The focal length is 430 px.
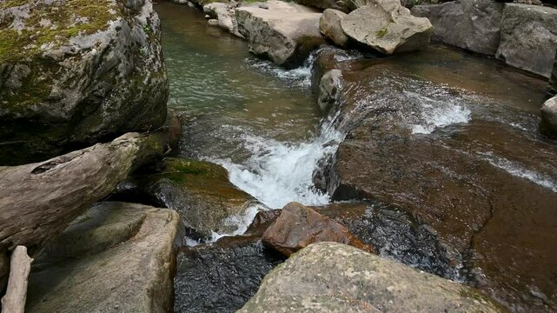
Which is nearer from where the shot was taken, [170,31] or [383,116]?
[383,116]

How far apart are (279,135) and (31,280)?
5.92 m

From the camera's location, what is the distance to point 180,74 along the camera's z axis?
1240cm

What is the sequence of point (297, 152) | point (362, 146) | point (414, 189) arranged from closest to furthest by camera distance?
point (414, 189) → point (362, 146) → point (297, 152)

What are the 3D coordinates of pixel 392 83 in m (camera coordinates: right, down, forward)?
(2.58, -1.64, 9.85)

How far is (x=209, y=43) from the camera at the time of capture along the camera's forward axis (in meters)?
15.6

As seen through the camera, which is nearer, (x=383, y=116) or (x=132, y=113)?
(x=132, y=113)

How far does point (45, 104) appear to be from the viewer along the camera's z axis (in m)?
5.08

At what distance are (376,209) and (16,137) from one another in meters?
4.47

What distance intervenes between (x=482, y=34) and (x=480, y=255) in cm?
997

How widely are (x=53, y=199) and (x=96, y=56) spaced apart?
7.33 feet

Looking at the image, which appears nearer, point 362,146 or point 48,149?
point 48,149

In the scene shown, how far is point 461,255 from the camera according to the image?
470 cm

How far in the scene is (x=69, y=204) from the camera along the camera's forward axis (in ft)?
13.0

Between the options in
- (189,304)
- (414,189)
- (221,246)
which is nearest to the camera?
(189,304)

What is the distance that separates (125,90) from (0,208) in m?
2.72

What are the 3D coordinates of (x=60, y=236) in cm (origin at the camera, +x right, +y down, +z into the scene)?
(-218, 80, 434)

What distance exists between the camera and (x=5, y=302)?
9.98 feet

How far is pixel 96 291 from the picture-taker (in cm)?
359

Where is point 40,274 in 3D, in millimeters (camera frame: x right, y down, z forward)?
(-2177, 1076, 3977)

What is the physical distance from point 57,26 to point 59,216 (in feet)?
9.01

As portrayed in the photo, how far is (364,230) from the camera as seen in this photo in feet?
16.5

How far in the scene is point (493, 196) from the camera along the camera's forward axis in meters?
5.78
